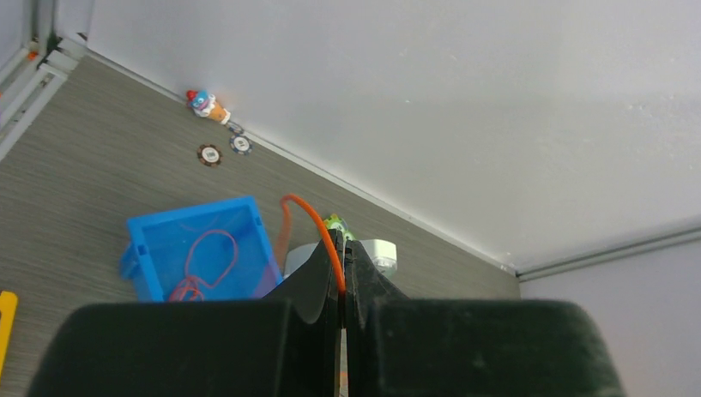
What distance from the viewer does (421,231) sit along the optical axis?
2.858 ft

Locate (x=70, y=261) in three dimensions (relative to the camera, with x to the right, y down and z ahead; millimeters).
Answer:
(-332, 75, 436)

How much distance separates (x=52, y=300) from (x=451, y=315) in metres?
0.522

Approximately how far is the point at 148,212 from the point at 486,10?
0.523 meters

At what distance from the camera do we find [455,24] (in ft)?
1.591

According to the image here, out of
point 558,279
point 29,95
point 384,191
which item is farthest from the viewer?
point 558,279

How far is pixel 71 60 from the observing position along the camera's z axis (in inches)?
21.05

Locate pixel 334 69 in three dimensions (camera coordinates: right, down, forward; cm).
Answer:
(-2.5, -19.5, 55.7)

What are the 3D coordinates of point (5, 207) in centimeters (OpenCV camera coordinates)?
(-39.4, 1.1, 41.9)

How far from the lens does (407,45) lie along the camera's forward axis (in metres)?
0.515

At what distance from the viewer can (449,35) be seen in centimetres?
49.7

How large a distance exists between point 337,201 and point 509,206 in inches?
15.06

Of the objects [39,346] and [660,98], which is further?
[660,98]

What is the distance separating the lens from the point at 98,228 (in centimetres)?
46.7

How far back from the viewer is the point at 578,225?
0.856 m

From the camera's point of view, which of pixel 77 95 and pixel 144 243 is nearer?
pixel 144 243

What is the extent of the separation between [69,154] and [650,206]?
3.418 ft

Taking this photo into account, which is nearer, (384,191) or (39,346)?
(39,346)

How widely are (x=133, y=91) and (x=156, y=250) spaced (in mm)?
259

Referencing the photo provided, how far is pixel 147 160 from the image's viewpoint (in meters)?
0.540

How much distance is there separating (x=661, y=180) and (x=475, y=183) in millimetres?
343

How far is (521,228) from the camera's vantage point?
0.887 metres

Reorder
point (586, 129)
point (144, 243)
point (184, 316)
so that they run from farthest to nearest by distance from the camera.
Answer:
point (586, 129) → point (144, 243) → point (184, 316)
